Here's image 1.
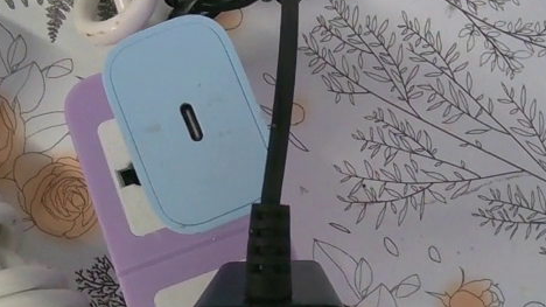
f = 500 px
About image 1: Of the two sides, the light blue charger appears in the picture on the left.
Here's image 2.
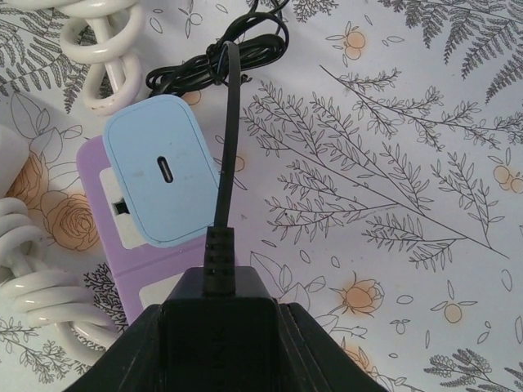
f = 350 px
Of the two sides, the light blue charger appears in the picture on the left.
